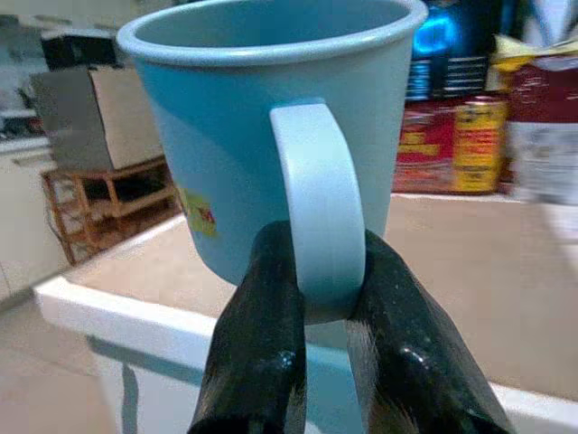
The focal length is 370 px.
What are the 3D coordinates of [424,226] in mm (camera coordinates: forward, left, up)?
(405, -150, -15)

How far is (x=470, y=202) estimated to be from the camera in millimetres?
465

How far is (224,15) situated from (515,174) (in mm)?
453

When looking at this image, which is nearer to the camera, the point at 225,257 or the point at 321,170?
the point at 321,170

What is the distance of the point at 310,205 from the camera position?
0.065m

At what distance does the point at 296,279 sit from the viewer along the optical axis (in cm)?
6.9

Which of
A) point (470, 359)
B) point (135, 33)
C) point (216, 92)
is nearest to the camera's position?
point (470, 359)

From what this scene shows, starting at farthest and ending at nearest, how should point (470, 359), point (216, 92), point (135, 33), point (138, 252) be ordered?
point (138, 252)
point (135, 33)
point (216, 92)
point (470, 359)

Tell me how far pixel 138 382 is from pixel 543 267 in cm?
37.7

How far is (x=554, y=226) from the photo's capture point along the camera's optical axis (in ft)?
1.224

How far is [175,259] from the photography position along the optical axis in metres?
0.373

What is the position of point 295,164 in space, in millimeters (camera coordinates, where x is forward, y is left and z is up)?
(69, -1, 9)

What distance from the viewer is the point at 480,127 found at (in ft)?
1.559

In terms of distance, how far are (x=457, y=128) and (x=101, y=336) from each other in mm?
478

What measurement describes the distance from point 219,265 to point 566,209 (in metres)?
0.437

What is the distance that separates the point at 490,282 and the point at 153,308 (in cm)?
26.7

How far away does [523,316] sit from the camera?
242mm

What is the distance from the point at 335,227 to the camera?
0.215ft

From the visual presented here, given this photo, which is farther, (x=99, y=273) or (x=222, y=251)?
(x=99, y=273)

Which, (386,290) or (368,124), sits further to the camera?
(368,124)

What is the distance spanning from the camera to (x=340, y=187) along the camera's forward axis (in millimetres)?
67

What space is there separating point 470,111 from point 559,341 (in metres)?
0.340

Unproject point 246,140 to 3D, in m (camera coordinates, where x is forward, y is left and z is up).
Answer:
(0.095, 0.011, 0.019)
